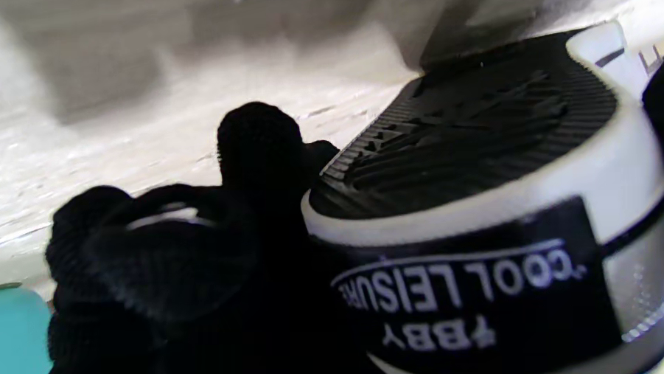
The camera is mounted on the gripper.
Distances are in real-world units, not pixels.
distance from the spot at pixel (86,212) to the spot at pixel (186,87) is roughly 5 cm
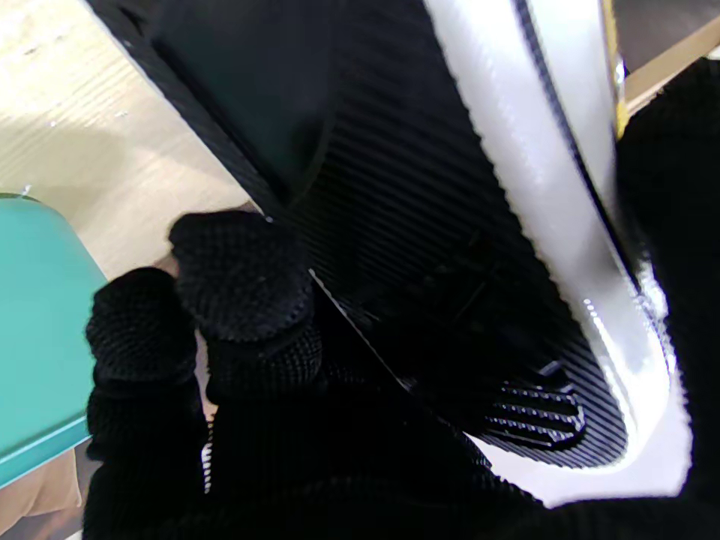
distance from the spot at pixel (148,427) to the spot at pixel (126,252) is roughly 38 cm
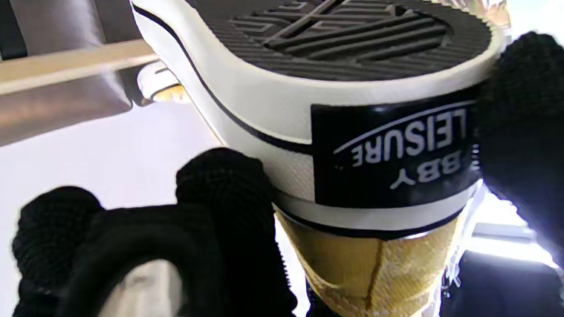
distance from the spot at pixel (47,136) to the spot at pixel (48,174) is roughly 4 cm
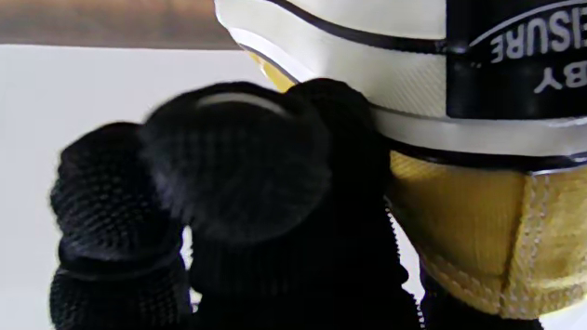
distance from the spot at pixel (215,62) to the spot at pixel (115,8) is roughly 6 cm
